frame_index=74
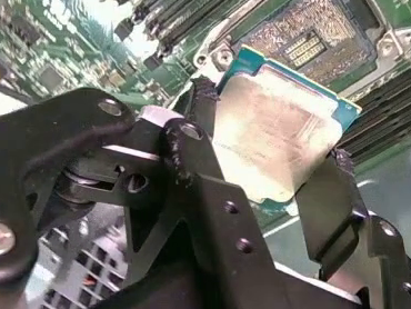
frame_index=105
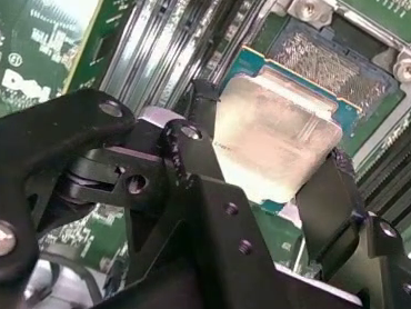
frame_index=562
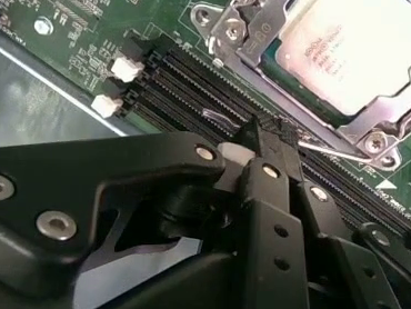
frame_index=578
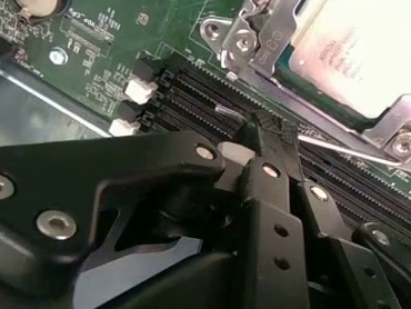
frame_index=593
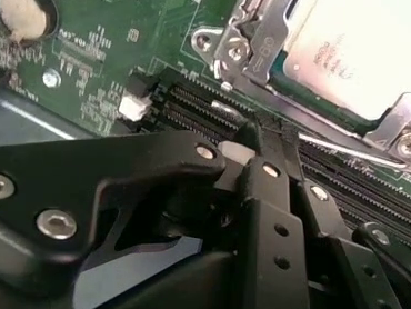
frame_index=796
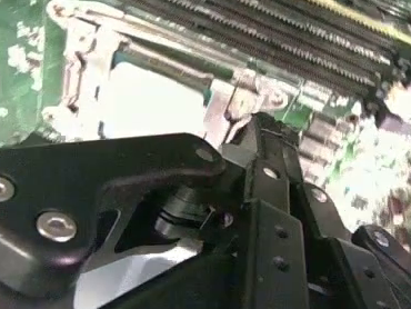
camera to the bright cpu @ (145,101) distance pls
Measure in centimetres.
19.1 centimeters
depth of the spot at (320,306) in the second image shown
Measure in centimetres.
8.3 centimeters
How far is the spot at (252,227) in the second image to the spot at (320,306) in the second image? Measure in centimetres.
2.0 centimeters
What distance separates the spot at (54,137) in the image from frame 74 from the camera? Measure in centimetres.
8.7 centimeters
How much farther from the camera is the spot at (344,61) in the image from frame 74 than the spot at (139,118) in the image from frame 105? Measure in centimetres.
10.9 centimeters
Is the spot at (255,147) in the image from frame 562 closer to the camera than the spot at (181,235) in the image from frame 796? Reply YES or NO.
NO
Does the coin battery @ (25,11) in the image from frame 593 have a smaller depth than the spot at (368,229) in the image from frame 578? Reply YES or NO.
NO
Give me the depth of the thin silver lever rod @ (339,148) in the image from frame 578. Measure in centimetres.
17.2 centimeters
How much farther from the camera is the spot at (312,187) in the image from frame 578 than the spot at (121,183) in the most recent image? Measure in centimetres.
3.8 centimeters
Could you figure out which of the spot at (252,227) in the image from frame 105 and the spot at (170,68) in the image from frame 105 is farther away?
The spot at (170,68) in the image from frame 105
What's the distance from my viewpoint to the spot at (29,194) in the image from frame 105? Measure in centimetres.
7.9 centimeters
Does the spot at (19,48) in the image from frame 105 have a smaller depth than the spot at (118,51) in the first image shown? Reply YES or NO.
YES
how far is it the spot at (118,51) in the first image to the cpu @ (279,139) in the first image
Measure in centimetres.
13.1 centimeters
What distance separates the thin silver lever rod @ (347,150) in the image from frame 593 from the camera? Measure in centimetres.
16.5 centimeters
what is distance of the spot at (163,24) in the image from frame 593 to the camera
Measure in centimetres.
16.2 centimeters
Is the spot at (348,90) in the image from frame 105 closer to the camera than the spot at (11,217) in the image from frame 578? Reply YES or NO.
NO
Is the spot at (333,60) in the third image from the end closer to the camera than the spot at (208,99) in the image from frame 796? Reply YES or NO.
YES
